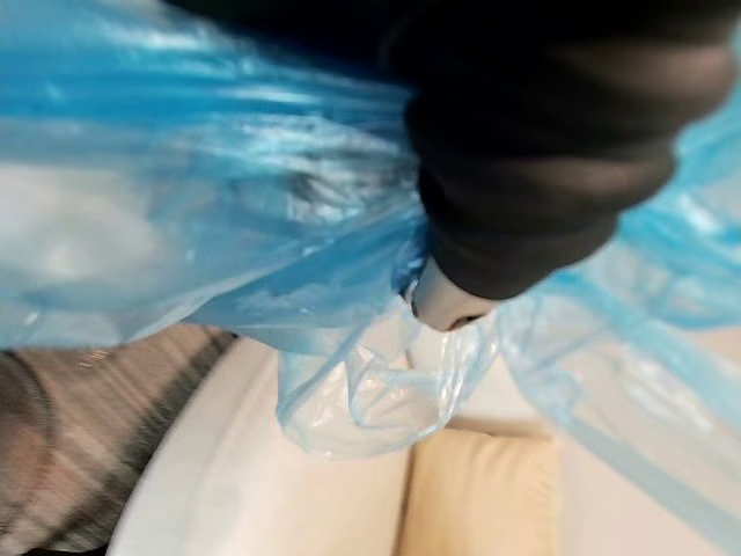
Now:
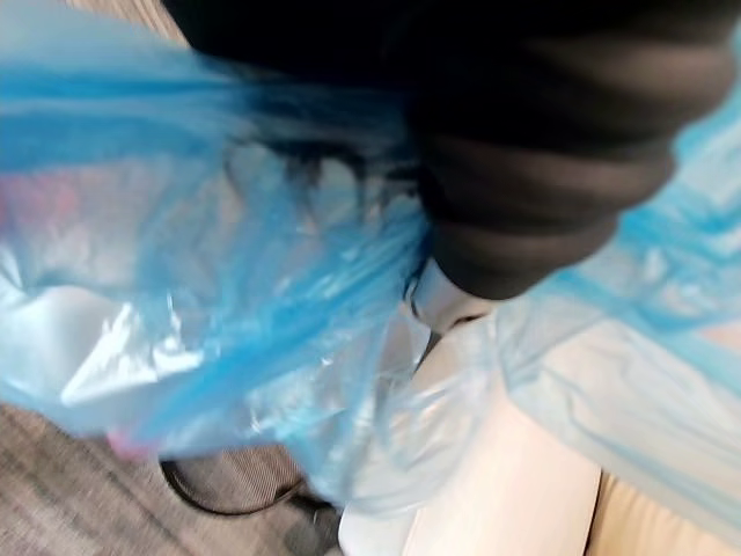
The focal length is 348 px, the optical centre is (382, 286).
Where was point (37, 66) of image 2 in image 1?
out of view
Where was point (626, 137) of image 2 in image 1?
on the gripper
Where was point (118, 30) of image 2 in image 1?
out of view
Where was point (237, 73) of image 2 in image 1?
moved
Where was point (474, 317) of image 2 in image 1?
on the gripper
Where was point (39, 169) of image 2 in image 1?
out of view
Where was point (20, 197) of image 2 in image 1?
out of view
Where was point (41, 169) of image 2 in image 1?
out of view
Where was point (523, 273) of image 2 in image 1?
on the gripper
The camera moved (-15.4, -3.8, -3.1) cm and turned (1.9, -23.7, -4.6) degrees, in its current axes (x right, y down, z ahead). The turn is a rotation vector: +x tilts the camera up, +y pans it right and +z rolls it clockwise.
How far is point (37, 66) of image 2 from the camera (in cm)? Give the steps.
In image 1: out of view, so can't triangulate
Depth ≈ 9.0 cm
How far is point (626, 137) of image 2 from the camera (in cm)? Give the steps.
In image 1: it moves with the camera, so can't triangulate
Depth ≈ 5.6 cm
